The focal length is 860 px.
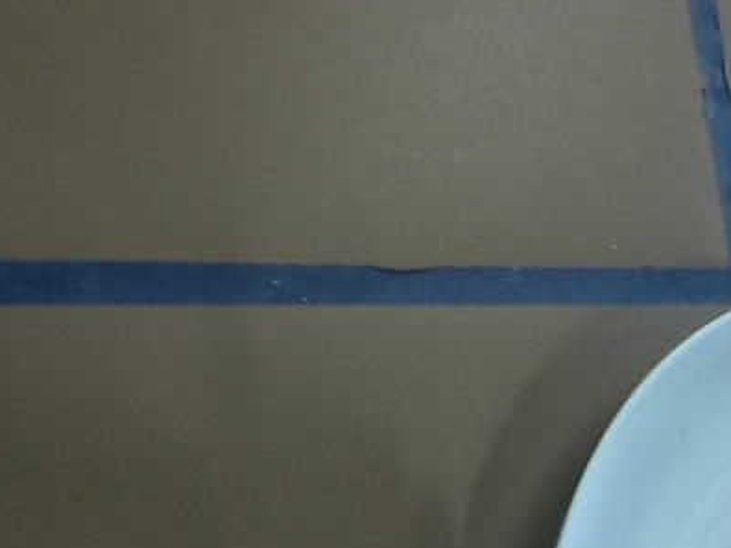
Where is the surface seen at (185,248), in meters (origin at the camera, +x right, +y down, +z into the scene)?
(-0.040, -0.006, 0.197)

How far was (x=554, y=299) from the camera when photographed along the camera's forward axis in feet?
0.697

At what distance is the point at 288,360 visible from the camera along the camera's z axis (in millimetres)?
196

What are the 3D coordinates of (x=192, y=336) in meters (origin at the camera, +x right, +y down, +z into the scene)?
(-0.038, 0.014, 0.193)

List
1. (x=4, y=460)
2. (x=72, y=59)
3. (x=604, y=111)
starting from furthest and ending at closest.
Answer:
1. (x=604, y=111)
2. (x=72, y=59)
3. (x=4, y=460)

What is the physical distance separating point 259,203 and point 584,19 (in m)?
0.104

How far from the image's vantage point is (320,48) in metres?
0.214

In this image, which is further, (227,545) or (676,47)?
(676,47)

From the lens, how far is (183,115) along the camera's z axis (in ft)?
0.668

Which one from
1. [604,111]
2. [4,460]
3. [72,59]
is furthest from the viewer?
[604,111]

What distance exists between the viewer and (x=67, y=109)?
19.9cm

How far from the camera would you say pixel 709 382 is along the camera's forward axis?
0.205 metres

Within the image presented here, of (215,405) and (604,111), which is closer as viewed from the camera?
(215,405)

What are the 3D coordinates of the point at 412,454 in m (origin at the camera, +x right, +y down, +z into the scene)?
(0.011, 0.041, 0.198)

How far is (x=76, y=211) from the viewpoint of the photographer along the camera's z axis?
195mm

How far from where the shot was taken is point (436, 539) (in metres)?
0.196

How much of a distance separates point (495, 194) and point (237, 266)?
67 mm

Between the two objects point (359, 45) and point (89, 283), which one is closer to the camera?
point (89, 283)

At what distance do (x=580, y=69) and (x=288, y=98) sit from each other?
80mm

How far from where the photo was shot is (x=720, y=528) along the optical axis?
20.4cm

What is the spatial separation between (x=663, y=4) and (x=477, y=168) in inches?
3.08

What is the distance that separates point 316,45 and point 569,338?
9.6 centimetres

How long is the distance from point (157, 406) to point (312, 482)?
37 mm
